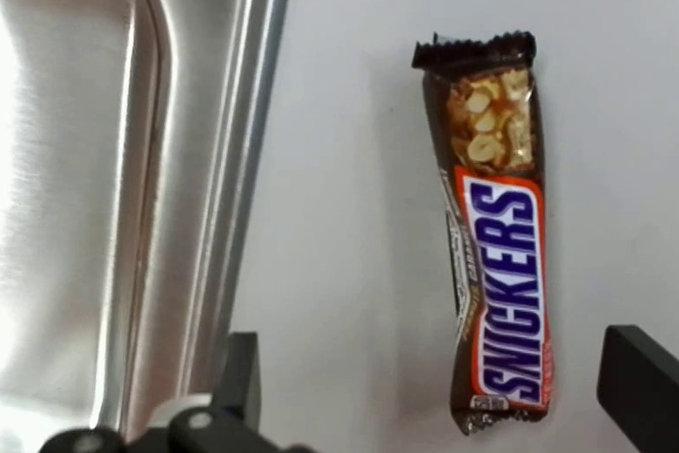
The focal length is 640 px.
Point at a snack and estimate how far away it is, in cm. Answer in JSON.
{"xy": [480, 86], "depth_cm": 18.6}
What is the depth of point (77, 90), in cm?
31.0
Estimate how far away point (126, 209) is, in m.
0.33
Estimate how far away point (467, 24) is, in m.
0.19
